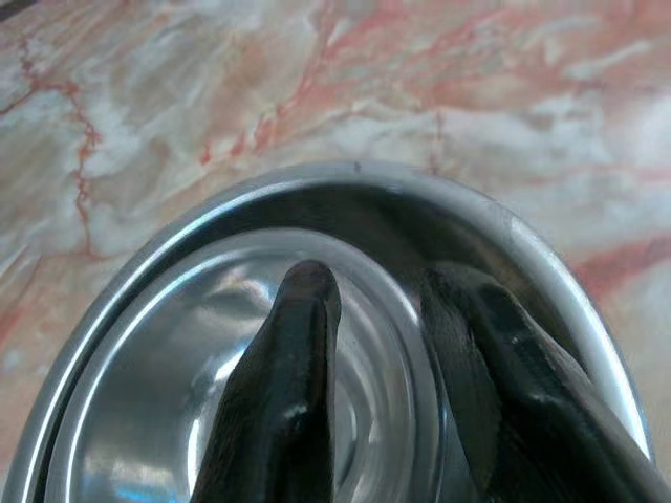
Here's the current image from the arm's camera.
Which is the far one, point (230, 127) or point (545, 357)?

point (230, 127)

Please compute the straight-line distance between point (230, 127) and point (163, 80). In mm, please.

approximately 127 mm

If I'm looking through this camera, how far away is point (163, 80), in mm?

approximately 356 mm

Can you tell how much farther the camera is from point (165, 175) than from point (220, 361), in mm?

approximately 125 mm

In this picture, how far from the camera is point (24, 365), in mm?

approximately 223 mm

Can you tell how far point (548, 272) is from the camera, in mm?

approximately 108 mm

